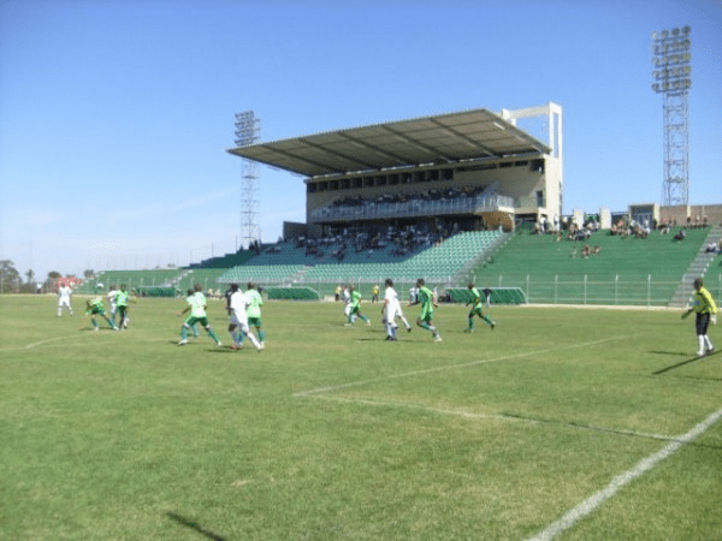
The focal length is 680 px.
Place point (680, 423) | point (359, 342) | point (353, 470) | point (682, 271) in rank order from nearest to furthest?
point (353, 470), point (680, 423), point (359, 342), point (682, 271)

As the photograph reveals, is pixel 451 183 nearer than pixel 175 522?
No

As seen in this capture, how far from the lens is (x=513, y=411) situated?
911 cm

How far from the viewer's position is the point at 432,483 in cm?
601

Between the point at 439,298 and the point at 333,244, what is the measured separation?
2158cm

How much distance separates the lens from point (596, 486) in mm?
5883

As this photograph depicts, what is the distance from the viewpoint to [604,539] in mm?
4730

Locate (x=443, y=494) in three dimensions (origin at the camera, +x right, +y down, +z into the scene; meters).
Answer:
(0.69, 1.88, 5.71)

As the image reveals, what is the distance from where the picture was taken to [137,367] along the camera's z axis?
14.2 m

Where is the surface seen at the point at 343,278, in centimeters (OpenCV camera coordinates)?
(-157, 70, 6131)

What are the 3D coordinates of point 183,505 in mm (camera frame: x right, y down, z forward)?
(-1423, 1886, 5461)

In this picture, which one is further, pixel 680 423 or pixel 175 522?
pixel 680 423

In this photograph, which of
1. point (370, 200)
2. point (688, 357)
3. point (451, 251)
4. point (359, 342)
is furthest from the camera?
point (370, 200)

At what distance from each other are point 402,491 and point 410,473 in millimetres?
531

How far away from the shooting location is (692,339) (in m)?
20.8

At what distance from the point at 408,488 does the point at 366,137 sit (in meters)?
57.2

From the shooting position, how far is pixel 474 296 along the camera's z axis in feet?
78.8

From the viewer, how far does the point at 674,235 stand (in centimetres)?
5347

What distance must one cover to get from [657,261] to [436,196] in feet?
80.1

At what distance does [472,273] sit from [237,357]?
40.3 m

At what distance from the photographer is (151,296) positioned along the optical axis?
7325 cm

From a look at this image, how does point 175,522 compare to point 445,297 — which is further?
point 445,297

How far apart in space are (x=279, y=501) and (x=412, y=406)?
424 cm
